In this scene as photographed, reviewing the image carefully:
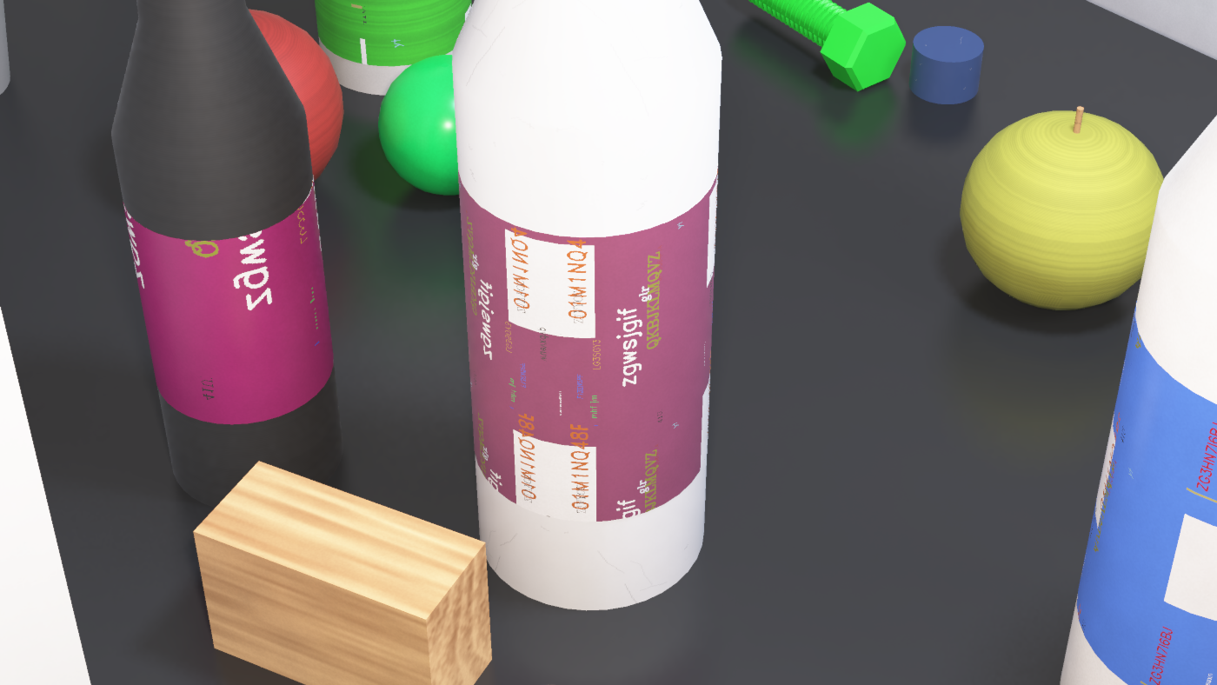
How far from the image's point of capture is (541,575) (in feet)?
2.183

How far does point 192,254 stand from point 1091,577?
287 millimetres

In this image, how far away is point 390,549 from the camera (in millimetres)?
619

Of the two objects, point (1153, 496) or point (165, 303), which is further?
point (165, 303)

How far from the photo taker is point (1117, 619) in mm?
586

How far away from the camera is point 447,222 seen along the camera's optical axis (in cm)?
83.7

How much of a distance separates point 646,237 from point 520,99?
56mm

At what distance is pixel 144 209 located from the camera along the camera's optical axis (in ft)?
2.080

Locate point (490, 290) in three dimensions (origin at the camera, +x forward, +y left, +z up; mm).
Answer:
(604, 34, 15)

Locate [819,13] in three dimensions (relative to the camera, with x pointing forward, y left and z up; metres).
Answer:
(0.921, -0.094, 0.147)

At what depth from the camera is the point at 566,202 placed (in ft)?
1.867

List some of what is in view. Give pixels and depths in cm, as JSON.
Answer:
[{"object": "block", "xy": [342, 587], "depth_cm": 60.7}]

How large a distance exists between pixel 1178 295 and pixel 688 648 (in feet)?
0.700

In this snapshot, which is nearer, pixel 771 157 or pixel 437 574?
pixel 437 574

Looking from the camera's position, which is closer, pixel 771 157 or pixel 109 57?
pixel 771 157

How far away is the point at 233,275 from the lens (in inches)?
25.34

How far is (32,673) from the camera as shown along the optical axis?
1.653ft

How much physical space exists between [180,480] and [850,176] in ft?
1.023
